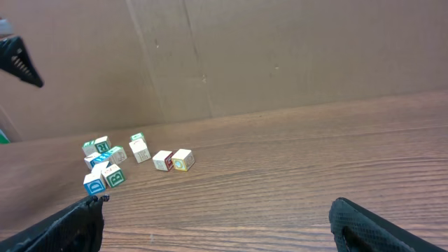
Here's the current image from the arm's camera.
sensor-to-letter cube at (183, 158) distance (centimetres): 43.2
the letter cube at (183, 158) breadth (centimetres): 4.6
